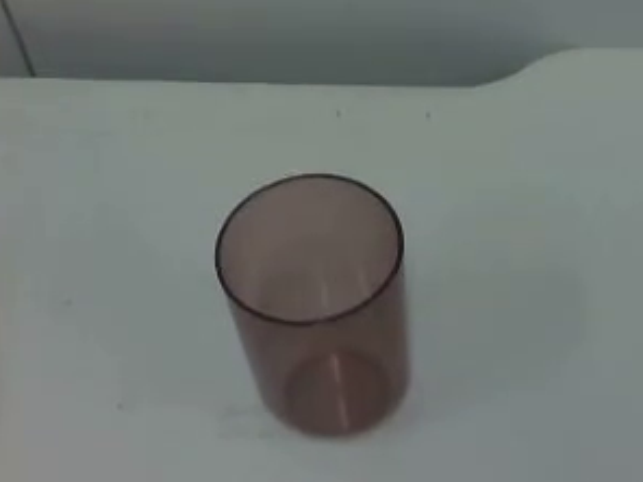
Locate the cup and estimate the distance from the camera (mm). <309, 302>, 548 millimeters
